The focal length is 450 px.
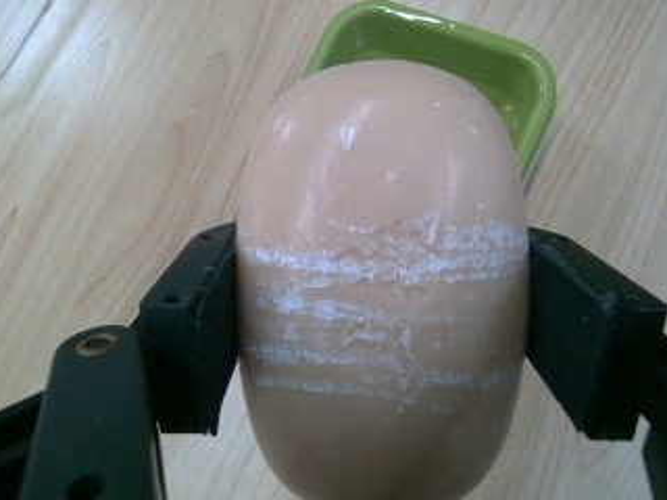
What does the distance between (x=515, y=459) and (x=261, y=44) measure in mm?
218

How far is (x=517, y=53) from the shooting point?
169 millimetres

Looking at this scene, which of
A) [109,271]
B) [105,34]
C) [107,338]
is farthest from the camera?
[105,34]

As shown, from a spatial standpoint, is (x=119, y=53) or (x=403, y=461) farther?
(x=119, y=53)

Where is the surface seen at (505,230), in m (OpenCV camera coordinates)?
(0.028, -0.003, 0.073)

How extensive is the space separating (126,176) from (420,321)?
0.649 ft

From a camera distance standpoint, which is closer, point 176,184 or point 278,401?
point 278,401

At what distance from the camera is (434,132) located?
72 millimetres

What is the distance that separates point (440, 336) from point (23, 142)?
9.98 inches

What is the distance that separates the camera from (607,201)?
0.187 metres

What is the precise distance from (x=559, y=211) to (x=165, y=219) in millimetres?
177

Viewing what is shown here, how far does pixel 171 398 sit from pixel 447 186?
5.3cm

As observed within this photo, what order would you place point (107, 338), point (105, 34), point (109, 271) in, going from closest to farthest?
point (107, 338)
point (109, 271)
point (105, 34)

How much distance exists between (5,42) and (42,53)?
0.026 metres

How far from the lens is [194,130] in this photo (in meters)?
0.222

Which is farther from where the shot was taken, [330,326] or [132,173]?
[132,173]

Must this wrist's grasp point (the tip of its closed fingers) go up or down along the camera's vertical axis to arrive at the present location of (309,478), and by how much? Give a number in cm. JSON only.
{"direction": "down", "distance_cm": 3.2}

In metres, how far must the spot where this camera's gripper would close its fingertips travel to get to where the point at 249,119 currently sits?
0.136

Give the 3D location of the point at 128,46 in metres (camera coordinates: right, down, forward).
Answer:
(-0.107, -0.106, 0.235)

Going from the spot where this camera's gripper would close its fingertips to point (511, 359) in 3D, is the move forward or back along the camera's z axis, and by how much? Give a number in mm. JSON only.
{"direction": "back", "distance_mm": 37}

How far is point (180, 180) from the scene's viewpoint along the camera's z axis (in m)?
0.219

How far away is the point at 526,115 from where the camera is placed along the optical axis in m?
0.167

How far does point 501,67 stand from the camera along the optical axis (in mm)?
178

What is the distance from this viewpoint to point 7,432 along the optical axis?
0.204ft

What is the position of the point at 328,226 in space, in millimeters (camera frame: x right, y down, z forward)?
(-1, -4, 71)

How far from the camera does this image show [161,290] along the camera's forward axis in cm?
6.9

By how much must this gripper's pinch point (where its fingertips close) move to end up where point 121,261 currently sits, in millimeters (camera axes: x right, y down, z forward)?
(-110, -2, 102)
